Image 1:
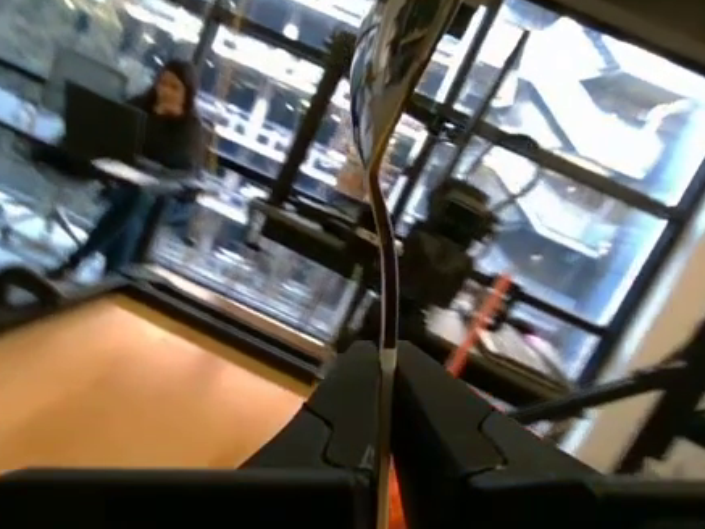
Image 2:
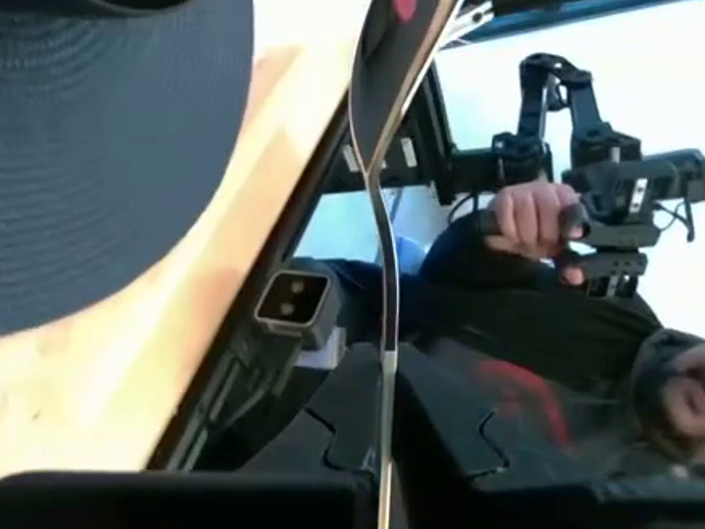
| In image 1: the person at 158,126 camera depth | 2.50 m. |
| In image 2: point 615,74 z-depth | 2.37 m. |
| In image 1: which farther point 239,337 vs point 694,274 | Point 694,274. |
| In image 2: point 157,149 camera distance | 0.26 m. |
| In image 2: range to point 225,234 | 0.32 m. |
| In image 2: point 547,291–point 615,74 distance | 2.15 m. |
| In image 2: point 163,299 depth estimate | 0.27 m. |
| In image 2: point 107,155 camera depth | 0.23 m. |
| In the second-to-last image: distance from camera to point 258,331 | 0.76 m. |
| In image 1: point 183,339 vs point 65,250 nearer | Point 183,339. |
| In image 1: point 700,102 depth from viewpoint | 2.93 m. |
